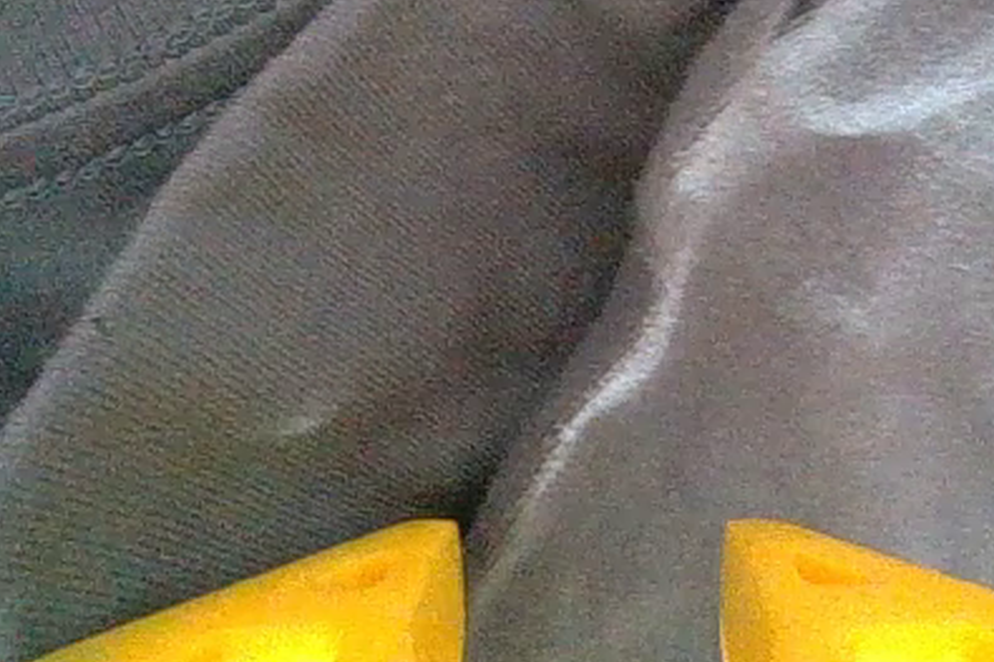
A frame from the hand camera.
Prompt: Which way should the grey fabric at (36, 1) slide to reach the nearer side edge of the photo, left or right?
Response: Left

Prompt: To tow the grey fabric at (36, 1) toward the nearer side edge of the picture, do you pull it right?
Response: No

